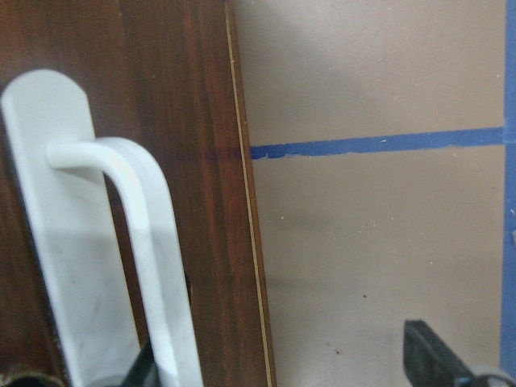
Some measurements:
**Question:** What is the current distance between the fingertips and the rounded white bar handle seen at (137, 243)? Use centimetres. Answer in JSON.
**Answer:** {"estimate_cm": 8.1}

